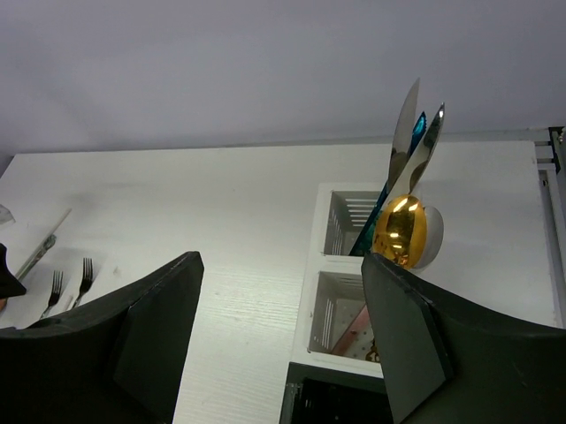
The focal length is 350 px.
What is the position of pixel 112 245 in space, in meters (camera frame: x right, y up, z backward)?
(-0.300, -0.062, -0.621)

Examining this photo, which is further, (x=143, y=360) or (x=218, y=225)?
(x=218, y=225)

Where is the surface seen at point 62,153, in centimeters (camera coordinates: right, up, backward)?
(-51.4, 13.5, -81.5)

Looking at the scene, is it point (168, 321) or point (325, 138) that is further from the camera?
point (325, 138)

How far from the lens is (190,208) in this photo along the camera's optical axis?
60.5cm

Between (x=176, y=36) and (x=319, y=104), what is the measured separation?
226 millimetres

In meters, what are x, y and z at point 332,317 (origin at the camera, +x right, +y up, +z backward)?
(0.060, -0.124, -0.403)

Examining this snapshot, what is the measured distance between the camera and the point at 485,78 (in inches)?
17.35

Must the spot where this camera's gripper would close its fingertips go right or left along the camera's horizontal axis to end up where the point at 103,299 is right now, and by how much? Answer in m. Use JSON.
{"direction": "left", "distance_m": 0.047}

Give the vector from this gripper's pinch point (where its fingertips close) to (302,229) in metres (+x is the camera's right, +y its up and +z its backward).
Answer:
(0.034, -0.007, -0.368)

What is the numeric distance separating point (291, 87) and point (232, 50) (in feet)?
0.326

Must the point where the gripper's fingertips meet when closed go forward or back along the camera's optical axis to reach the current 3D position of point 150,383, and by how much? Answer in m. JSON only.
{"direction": "back", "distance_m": 0.055}

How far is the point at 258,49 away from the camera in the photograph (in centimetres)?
46.7

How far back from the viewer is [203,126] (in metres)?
0.637

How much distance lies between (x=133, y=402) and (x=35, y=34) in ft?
2.064

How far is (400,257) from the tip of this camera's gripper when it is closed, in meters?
0.189

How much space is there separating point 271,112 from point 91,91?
32.5 cm

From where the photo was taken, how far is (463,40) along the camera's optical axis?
0.402 meters

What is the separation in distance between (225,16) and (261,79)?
104mm

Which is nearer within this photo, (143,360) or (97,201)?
(143,360)

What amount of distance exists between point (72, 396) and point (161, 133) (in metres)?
0.677

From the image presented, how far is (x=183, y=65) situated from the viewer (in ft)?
1.698

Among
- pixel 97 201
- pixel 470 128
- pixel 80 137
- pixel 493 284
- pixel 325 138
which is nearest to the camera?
pixel 493 284

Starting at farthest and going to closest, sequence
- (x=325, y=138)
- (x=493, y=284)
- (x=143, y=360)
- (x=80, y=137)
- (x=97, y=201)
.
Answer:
(x=80, y=137) → (x=97, y=201) → (x=325, y=138) → (x=493, y=284) → (x=143, y=360)

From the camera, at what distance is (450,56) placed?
424mm

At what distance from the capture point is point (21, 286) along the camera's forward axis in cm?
61.0

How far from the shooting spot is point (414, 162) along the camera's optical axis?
12.54 inches
